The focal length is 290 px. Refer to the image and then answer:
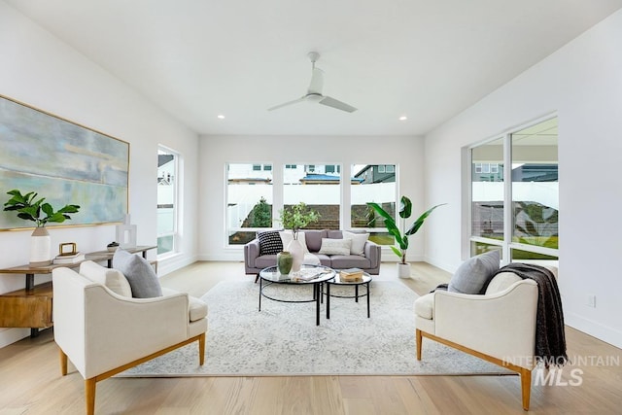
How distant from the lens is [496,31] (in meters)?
2.62

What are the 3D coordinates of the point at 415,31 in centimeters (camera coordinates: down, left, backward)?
(-163, -97, -263)

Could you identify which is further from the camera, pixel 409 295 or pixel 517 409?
pixel 409 295

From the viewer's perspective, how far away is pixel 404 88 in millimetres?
3922

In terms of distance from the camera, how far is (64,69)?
2932 mm

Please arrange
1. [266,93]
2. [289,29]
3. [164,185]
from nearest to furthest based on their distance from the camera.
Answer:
1. [289,29]
2. [266,93]
3. [164,185]

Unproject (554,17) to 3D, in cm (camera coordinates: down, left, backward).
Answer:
(-163, -210, -245)

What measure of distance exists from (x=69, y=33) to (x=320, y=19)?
95.3 inches

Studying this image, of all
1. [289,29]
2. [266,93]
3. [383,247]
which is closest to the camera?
[289,29]

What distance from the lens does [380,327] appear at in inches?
113

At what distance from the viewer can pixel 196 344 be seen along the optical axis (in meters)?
2.50

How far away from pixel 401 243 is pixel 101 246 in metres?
4.50

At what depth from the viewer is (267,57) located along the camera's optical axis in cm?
312

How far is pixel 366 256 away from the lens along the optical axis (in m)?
4.52

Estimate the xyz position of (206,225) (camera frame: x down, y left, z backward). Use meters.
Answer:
(0.41, 2.33, -6.36)

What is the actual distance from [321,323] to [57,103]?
3482mm

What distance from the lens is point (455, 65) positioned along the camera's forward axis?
3.26m

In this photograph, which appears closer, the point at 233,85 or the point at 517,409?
the point at 517,409

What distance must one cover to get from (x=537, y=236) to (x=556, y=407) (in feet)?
7.77

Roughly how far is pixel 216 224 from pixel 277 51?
4.31 metres

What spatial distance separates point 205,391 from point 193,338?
1.22 feet

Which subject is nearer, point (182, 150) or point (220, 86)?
point (220, 86)

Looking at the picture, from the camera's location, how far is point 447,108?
4.70m
